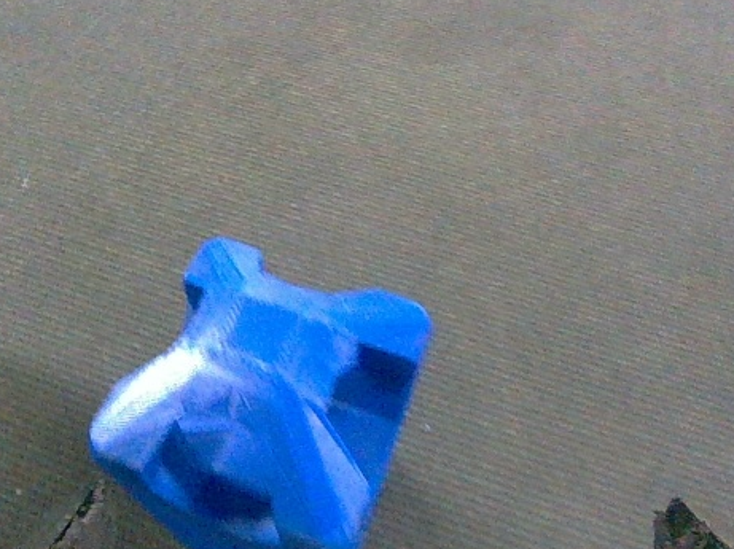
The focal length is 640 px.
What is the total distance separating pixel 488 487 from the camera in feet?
0.595

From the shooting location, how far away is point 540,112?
278 millimetres

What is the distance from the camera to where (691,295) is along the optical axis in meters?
0.229

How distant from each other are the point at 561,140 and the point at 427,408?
0.443 feet

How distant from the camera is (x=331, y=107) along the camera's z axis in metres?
0.267

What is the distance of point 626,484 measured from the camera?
0.187 meters

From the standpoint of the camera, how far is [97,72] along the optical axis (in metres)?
0.268

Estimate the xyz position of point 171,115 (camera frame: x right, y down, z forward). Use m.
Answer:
(-0.079, -0.064, 0.257)

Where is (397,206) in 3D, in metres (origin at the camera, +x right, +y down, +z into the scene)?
(0.011, -0.025, 0.240)

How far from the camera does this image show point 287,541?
0.332 ft

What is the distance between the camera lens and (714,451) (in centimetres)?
19.6

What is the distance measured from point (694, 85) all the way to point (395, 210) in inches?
6.25

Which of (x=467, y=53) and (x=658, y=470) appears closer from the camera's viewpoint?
(x=658, y=470)

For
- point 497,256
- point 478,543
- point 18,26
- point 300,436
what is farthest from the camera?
point 18,26

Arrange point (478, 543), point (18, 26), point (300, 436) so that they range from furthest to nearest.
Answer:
1. point (18, 26)
2. point (478, 543)
3. point (300, 436)

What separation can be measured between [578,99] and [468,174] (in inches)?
2.77

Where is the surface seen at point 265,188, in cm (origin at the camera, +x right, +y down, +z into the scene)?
(-3.8, -3.2, 23.9)

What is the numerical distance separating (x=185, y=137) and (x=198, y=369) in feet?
0.562

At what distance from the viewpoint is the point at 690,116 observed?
11.22 inches

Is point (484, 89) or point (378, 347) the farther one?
point (484, 89)

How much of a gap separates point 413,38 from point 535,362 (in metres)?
0.167

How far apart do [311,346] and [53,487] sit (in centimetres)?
11.3

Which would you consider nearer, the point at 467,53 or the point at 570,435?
the point at 570,435
